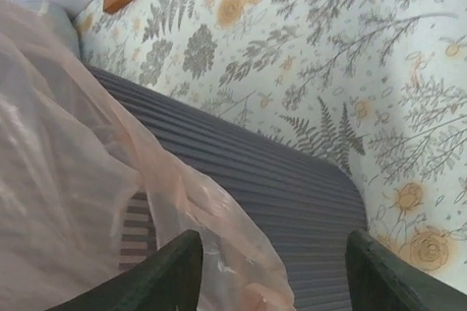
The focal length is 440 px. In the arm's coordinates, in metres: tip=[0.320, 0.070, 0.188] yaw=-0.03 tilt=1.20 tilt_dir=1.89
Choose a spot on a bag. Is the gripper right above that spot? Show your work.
Bag: at (0, 159)
Where the gripper would land: (463, 252)
Offset right in the image ≈ -0.043 m
Offset up in the image ≈ 0.022 m
Image right, in the arm's axes = (cos(yaw), sin(yaw)) = (cos(-0.03), sin(-0.03)) = (1.000, -0.030)
Image up, in the arm's axes = (-sin(yaw), cos(yaw)) = (0.030, 1.000)
Move = offset right × image right + offset up × image up = -0.043 × (1.000, -0.030) + 0.022 × (0.030, 1.000) = (-0.042, 0.023) m
New position = tip + move = (0.320, 0.070) + (-0.042, 0.023) = (0.278, 0.093) m
Distance to move = √((-0.042)² + 0.023²) = 0.048 m
Lined up (within 0.02 m)? 0.048 ≥ 0.02, so no
